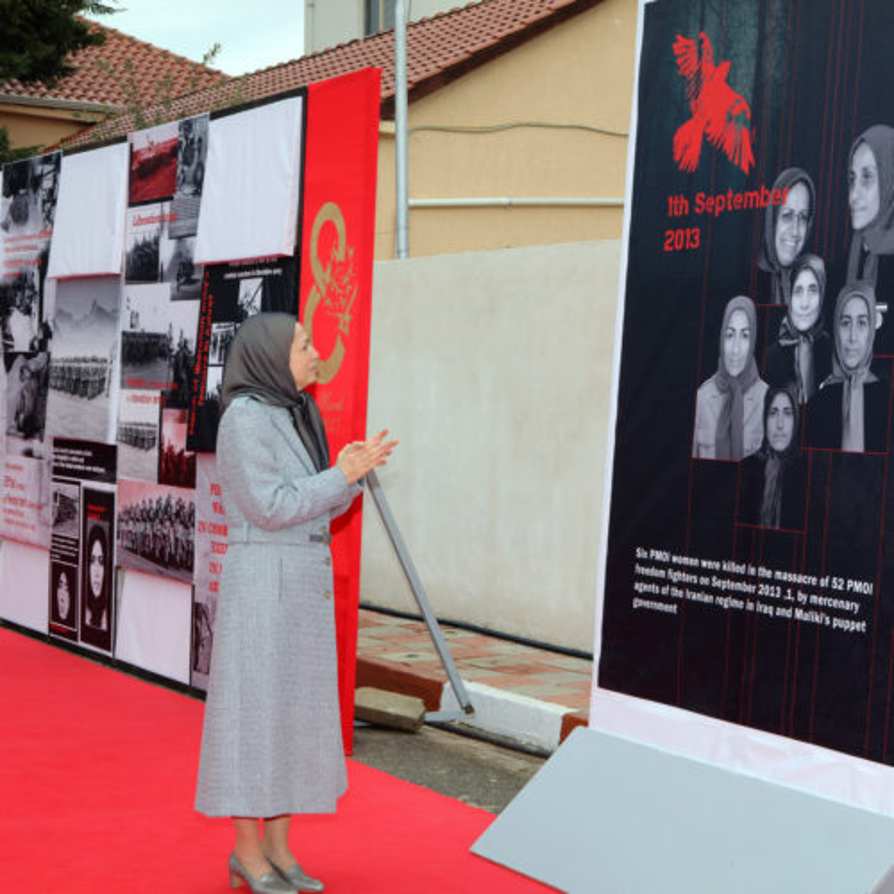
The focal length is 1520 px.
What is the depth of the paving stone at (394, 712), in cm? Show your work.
Opposite edges: (354, 703), (424, 718)
Physical size ≈ 32.6 cm
Size in pixels = sqrt((424 - 354)^2 + (718 - 703)^2) = 72 px
Distance from the camera = focal length * physical size / size in pixels = 1520 * 32.6 / 72 = 688.2 cm
